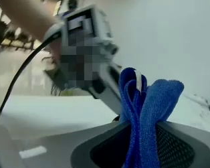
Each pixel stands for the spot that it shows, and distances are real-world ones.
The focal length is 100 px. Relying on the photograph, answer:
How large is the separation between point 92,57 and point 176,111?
0.51 meters

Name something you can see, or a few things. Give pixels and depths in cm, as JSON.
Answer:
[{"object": "cloth", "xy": [146, 105], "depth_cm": 9.9}]

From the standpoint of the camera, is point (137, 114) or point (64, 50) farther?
point (64, 50)

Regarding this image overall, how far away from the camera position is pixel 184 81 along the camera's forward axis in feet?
2.56

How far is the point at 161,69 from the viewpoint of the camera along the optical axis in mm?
998

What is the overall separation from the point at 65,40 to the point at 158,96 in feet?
0.51

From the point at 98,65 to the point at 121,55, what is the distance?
1.51 m

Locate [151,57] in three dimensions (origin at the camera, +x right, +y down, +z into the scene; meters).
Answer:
(0.549, -0.327, 1.109)

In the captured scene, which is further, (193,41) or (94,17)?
(193,41)

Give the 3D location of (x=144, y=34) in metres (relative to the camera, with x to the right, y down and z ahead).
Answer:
(0.492, -0.665, 1.176)

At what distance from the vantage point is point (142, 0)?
1.19 m

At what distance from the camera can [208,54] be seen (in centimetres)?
54.9

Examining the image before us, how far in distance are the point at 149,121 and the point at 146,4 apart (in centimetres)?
164.1

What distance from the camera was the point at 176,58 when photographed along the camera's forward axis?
83.5 cm

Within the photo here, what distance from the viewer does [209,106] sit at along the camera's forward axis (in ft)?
1.59

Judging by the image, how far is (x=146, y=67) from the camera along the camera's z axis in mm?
1185

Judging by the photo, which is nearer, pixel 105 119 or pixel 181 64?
pixel 105 119

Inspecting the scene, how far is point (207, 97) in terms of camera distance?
591 millimetres
